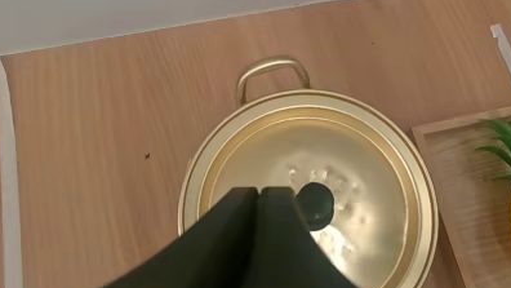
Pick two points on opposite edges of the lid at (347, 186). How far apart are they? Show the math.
Real size ~ 16.3 cm
Endpoints: (209, 134), (433, 219)
Size in pixels = sqrt((433 - 209)**2 + (219 - 134)**2) = 240 px
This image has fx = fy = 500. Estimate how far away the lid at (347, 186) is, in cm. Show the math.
Depth = focal length * real size / size in pixels = 500 * 16.3 / 240 = 34.0 cm
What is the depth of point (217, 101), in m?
0.435
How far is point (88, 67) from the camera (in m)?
0.434
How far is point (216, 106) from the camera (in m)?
0.433
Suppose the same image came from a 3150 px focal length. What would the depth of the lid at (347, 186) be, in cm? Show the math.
Depth = focal length * real size / size in pixels = 3150 * 16.3 / 240 = 213.9 cm
